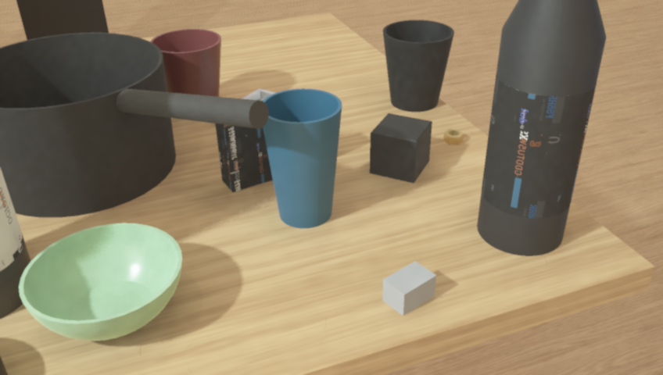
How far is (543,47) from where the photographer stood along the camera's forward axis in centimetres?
46.8

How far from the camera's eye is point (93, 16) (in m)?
2.45

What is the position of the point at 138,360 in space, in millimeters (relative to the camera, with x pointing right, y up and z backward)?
(-139, -124, -469)

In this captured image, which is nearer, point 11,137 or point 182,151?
point 11,137

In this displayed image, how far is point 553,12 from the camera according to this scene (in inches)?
18.21

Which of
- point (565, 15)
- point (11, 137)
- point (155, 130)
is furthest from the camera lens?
point (155, 130)

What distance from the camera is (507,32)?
0.49m

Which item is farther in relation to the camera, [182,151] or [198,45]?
[198,45]

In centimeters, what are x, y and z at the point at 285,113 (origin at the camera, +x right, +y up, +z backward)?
(-4.2, 6.8, -59.7)

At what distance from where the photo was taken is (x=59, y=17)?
7.890 feet

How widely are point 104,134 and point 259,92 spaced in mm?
278

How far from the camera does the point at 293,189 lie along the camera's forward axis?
1.893 ft

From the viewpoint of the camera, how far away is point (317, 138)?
21.52 inches

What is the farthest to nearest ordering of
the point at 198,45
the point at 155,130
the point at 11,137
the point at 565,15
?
the point at 198,45 > the point at 155,130 > the point at 11,137 > the point at 565,15

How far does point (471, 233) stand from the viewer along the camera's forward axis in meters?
0.59

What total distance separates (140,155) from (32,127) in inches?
4.01

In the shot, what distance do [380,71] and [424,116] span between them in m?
0.15

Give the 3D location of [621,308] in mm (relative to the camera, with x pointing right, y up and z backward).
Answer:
(690, -288, -1556)

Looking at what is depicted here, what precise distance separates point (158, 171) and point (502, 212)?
1.127 feet

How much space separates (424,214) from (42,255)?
33.3 cm

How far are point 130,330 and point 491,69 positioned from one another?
2567 millimetres

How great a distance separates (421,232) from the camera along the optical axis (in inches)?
23.45
